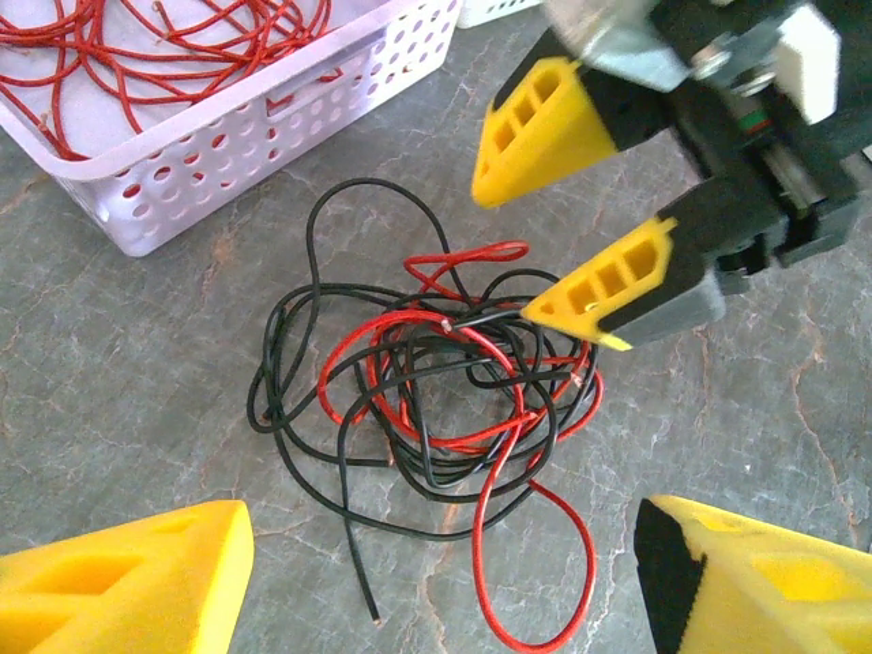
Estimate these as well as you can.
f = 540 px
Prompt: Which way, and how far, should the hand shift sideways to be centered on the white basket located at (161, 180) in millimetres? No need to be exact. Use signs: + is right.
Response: -122

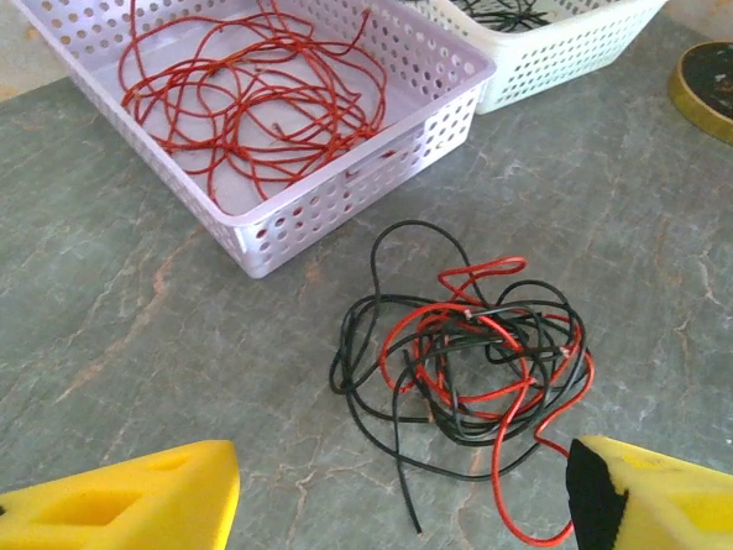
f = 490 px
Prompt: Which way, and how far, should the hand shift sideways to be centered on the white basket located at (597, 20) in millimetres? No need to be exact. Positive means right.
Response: 159

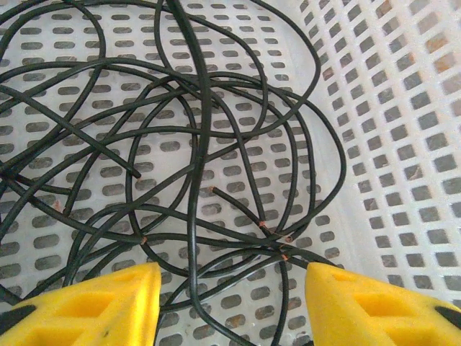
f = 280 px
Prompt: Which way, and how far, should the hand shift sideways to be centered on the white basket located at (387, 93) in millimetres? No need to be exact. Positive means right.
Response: 80

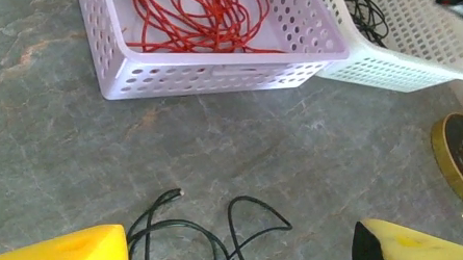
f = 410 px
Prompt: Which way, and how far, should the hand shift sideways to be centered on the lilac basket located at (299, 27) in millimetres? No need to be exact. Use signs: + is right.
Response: 70

